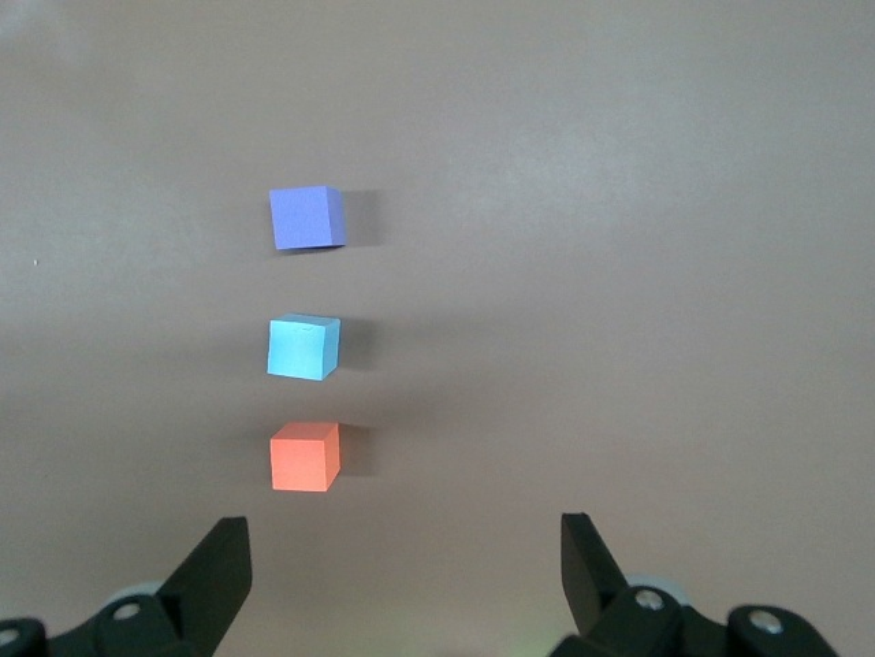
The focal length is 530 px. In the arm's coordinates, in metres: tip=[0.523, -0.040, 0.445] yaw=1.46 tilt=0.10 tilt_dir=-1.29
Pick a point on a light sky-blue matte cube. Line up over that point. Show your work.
Light sky-blue matte cube: at (305, 341)
Going straight down, the gripper lands at: (465, 321)
Offset right in the image ≈ -0.166 m
Offset up in the image ≈ -0.011 m
Image right, in the arm's axes = (cos(yaw), sin(yaw)) = (cos(1.46), sin(1.46)) = (0.111, 0.994)
Image up, in the arm's axes = (-sin(yaw), cos(yaw)) = (-0.994, 0.111)
Move = offset right × image right + offset up × image up = -0.166 × (0.111, 0.994) + (-0.011) × (-0.994, 0.111) = (-0.007, -0.166) m
New position = tip + move = (0.523, -0.040) + (-0.007, -0.166) = (0.516, -0.206) m
Length of the move = √((-0.007)² + (-0.166)²) = 0.166 m
Already lined up (within 0.02 m)? 0.166 ≥ 0.02, so no
